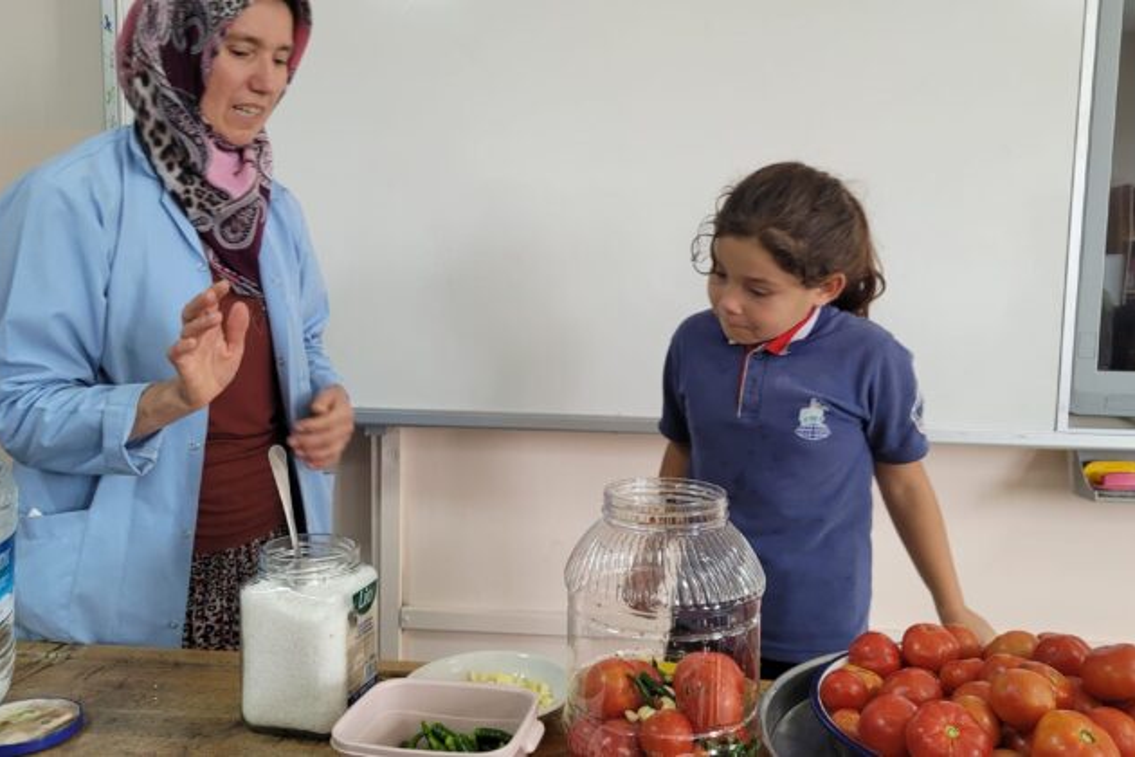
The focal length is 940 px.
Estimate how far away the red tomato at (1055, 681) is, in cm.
79.9
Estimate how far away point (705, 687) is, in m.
0.828
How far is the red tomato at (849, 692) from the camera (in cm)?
83.5
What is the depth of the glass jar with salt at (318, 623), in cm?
91.4
